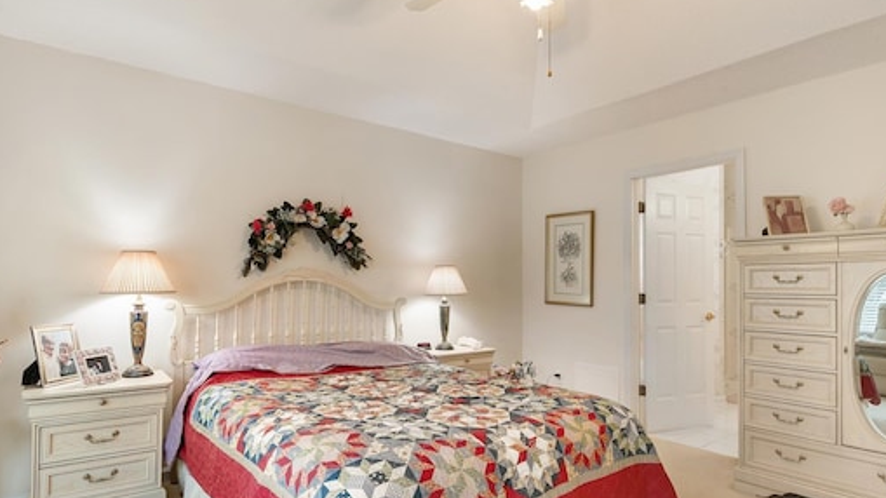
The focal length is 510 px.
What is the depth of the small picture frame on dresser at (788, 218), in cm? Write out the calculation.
Opposite edges: (765, 214), (805, 214)
Actual size ≈ 25.0 cm
Size in the image = 805 − 765 = 40 px
Depth = focal length × actual size / size in the image = 510 × 25.0 / 40 = 318.8 cm
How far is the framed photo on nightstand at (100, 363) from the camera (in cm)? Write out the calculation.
Opposite edges: (77, 369), (115, 359)
Actual size ≈ 21.4 cm
Size in the image = √((115 − 77)² + (369 − 359)²) = 39 px
Depth = focal length × actual size / size in the image = 510 × 21.4 / 39 = 279.8 cm
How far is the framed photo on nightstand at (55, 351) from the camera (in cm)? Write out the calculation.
Opposite edges: (55, 324), (55, 385)
Actual size ≈ 32.9 cm
Size in the image = 385 − 324 = 61 px
Depth = focal length × actual size / size in the image = 510 × 32.9 / 61 = 275.1 cm
